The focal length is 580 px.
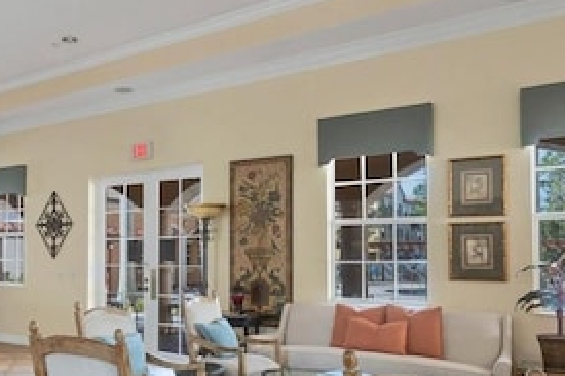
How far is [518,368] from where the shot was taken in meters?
4.90

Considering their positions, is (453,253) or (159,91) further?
(159,91)

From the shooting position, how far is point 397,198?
18.6 ft

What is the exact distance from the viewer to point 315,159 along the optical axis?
589 cm

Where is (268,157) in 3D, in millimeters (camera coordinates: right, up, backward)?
(-196, 302, -6097)

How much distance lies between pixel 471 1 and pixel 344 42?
42.1 inches

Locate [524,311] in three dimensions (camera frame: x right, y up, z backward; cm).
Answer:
(180, -99, -507)

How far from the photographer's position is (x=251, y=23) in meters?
5.63

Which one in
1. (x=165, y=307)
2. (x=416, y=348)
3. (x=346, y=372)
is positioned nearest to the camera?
(x=346, y=372)

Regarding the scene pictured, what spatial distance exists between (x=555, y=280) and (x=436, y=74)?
6.28ft

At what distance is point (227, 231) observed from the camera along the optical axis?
618 centimetres

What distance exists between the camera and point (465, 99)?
214 inches

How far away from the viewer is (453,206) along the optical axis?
5.38 m

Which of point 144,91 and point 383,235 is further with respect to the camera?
point 144,91

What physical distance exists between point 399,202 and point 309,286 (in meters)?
1.12

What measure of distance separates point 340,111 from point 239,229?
4.93 feet

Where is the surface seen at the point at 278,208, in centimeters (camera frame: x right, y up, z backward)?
(-9, -22, -596)

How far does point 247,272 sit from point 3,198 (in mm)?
4313

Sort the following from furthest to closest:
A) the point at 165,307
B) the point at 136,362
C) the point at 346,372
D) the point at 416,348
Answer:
the point at 165,307 → the point at 416,348 → the point at 136,362 → the point at 346,372

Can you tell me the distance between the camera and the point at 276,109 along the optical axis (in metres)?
6.14

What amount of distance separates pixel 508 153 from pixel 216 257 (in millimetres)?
2796

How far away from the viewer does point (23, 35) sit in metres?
5.67

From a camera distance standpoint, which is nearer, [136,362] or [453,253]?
[136,362]
